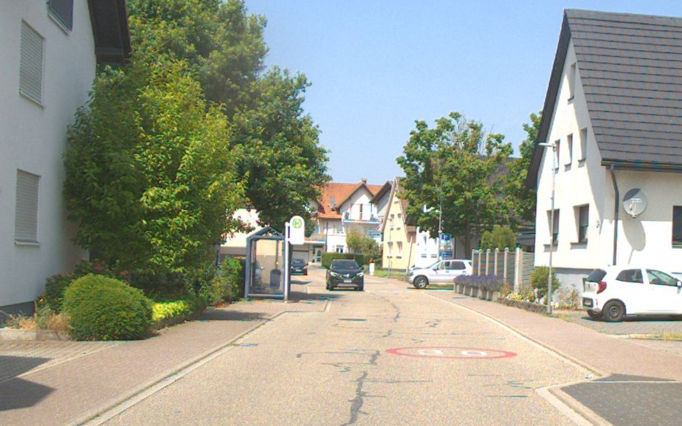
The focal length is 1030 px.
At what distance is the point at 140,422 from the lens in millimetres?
10119

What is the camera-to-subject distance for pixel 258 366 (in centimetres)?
1535

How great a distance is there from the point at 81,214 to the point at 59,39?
12.1 feet

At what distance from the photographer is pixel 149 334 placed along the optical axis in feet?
65.6

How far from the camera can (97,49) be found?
90.5 feet

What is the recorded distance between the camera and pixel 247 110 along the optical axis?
38.5 meters

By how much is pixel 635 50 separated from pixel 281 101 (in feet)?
42.0

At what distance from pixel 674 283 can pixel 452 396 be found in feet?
58.7

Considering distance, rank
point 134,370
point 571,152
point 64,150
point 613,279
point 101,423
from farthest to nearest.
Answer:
point 571,152, point 613,279, point 64,150, point 134,370, point 101,423

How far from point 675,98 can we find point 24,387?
84.4 feet

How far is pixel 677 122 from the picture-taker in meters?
31.7

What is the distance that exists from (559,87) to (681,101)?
221 inches

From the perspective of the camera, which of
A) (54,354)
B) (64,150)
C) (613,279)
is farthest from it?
(613,279)

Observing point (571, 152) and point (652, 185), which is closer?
point (652, 185)

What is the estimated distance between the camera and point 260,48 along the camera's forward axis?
40751mm

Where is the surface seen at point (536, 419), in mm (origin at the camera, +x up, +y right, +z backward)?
(-2013, 1998, -10360)

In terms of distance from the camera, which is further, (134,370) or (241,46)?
(241,46)

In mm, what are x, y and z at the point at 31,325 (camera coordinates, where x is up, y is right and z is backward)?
(-1939, -5558, -19009)

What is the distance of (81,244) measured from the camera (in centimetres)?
2396

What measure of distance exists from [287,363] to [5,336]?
5.73m

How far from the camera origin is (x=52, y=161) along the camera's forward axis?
75.2 ft

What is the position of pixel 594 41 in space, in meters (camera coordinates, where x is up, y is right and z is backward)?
(5.46, 8.49, -34.25)

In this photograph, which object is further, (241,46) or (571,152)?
(241,46)
